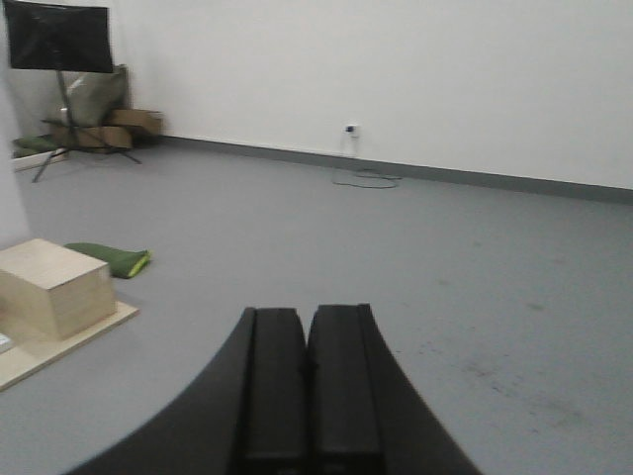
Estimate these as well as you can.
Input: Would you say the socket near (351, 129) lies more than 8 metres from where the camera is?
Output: no
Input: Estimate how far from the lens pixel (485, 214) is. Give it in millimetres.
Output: Its depth is about 2813 millimetres.
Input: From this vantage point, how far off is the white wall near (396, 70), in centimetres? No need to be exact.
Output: Somewhere near 338 centimetres.
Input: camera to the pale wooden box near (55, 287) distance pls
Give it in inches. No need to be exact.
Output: Depth: 63 inches.
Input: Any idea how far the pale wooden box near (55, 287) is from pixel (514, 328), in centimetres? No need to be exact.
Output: Around 157 centimetres.
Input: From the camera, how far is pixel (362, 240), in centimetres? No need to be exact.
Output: It's about 251 centimetres away.
